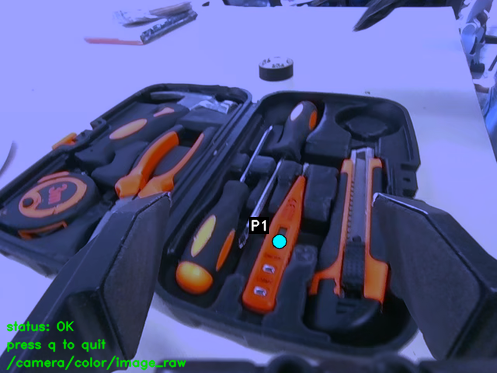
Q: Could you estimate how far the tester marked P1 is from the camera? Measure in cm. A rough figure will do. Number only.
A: 18
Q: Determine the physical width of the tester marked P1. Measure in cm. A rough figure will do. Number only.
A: 2
